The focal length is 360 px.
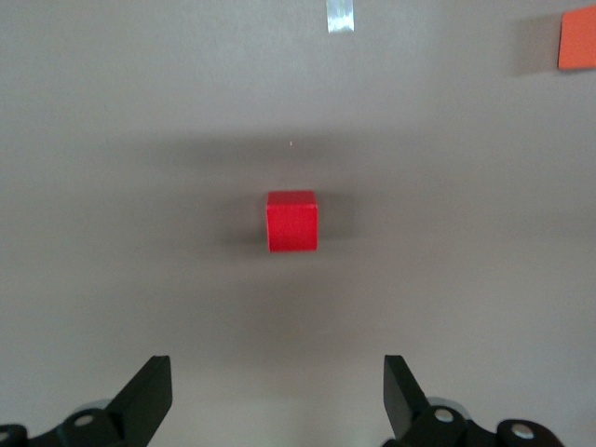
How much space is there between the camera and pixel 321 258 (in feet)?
1.360

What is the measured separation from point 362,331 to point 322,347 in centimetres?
5.6

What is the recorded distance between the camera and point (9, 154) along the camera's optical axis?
0.350m

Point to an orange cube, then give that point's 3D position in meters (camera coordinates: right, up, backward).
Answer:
(577, 40), at (0.252, 0.170, -0.326)

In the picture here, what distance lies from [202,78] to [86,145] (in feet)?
0.438

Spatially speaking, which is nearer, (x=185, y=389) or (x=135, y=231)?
(x=135, y=231)

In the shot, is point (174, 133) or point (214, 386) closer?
point (174, 133)

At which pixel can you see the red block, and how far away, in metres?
(292, 221), 0.343 metres

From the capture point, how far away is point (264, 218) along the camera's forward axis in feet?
1.286

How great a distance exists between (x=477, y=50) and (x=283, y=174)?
22.2 cm

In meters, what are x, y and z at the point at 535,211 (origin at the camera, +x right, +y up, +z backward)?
(0.268, 0.018, -0.410)

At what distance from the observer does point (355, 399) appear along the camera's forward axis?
1.634 ft

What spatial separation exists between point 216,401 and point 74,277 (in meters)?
0.241

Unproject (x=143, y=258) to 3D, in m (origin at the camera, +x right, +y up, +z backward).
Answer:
(-0.175, -0.034, -0.400)

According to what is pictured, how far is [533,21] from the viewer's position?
33.7cm

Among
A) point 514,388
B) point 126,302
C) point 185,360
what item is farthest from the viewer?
point 514,388

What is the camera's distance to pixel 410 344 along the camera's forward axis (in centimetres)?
46.9

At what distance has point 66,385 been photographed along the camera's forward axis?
457mm

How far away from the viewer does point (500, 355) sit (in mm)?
487
